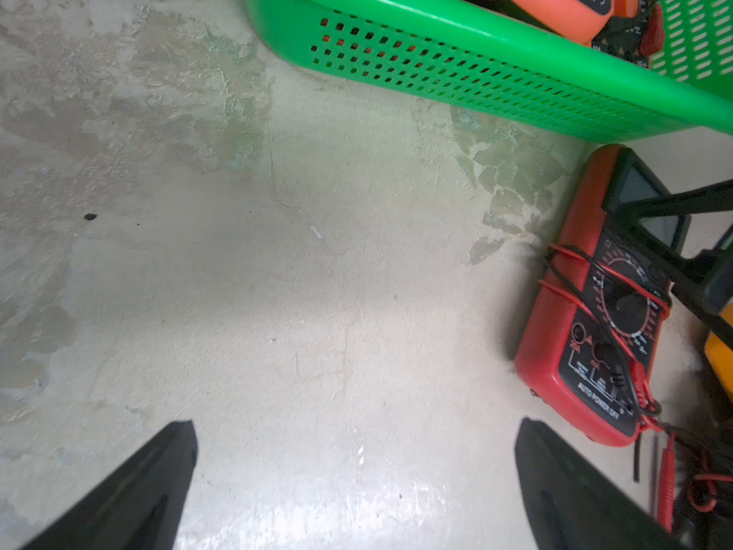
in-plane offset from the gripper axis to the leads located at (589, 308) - right: 14.2 cm / down: 3.7 cm
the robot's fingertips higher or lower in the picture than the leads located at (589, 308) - lower
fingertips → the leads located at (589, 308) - 18.1 cm
